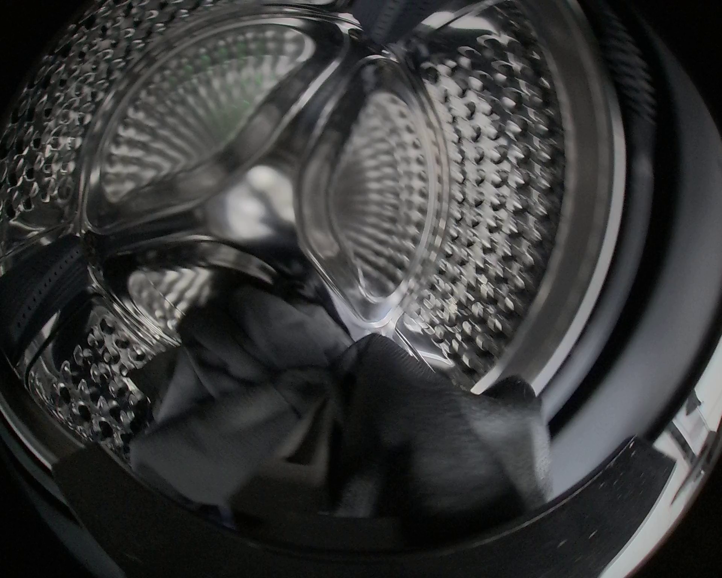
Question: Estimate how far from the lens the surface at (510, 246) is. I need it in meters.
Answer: About 0.192 m.

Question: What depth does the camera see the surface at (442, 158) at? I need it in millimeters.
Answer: Approximately 243 mm.

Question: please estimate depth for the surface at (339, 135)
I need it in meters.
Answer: I'd estimate 0.177 m.

